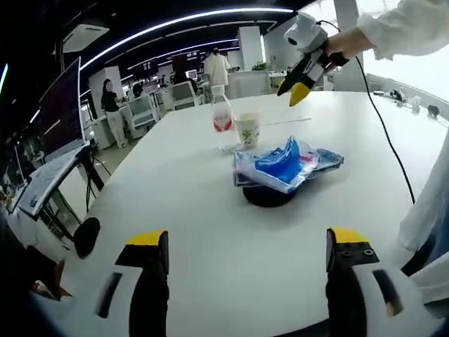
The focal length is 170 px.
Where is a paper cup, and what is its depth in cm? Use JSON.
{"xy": [248, 121], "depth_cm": 40.6}
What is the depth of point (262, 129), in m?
0.56
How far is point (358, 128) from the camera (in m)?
0.49
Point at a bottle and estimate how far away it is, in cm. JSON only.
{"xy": [223, 125], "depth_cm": 39.8}
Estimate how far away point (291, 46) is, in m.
4.16
